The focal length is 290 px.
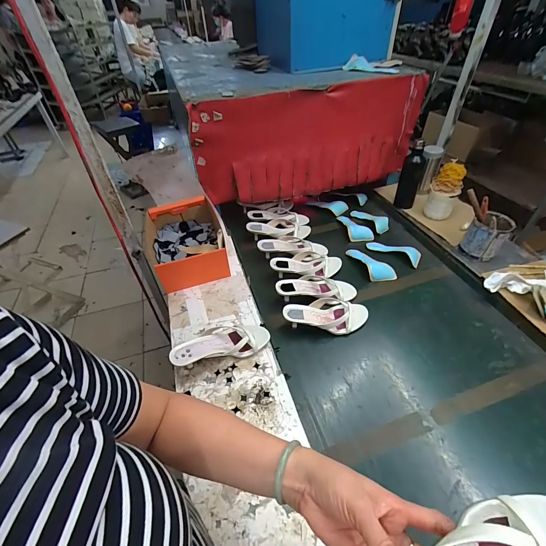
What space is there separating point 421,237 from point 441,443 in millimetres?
692

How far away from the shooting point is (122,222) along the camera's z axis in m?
0.930

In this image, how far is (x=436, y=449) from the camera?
547mm

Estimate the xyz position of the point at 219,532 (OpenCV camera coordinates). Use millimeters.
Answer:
(-85, 410, 457)

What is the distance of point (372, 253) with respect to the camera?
3.224ft

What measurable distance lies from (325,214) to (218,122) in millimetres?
520

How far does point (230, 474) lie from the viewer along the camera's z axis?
0.317 meters

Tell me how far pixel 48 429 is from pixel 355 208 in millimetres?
1166

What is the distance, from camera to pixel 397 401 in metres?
0.615

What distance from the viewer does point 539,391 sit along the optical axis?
62.2cm

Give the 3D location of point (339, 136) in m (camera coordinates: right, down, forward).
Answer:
(0.237, -0.486, 1.034)

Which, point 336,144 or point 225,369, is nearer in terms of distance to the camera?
point 225,369

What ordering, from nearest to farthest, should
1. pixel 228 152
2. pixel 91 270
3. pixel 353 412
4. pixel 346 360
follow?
pixel 353 412
pixel 346 360
pixel 228 152
pixel 91 270

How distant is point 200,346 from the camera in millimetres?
640

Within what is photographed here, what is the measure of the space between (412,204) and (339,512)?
3.727 feet

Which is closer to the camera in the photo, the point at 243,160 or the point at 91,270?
the point at 243,160

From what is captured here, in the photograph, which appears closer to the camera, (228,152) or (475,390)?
(475,390)

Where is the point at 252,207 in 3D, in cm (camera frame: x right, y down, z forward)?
(-7.8, -25.1, 111.0)

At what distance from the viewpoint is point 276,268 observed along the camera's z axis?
849mm

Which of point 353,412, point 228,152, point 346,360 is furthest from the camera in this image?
point 228,152

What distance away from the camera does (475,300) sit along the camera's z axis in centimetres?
81.1

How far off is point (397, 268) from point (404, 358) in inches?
13.61

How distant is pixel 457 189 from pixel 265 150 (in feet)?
2.217
